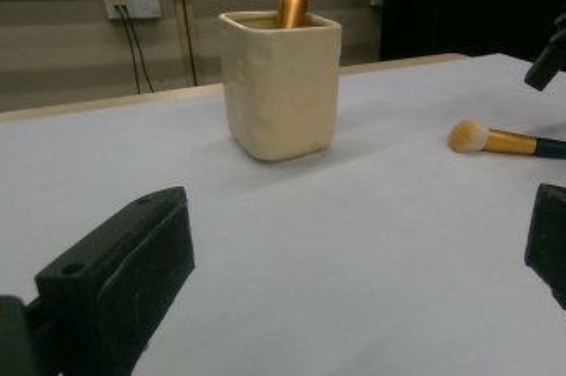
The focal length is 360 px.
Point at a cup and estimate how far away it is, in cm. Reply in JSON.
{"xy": [278, 84], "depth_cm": 26.9}
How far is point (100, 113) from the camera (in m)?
0.379
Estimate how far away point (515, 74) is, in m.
0.582
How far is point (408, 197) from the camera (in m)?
0.278
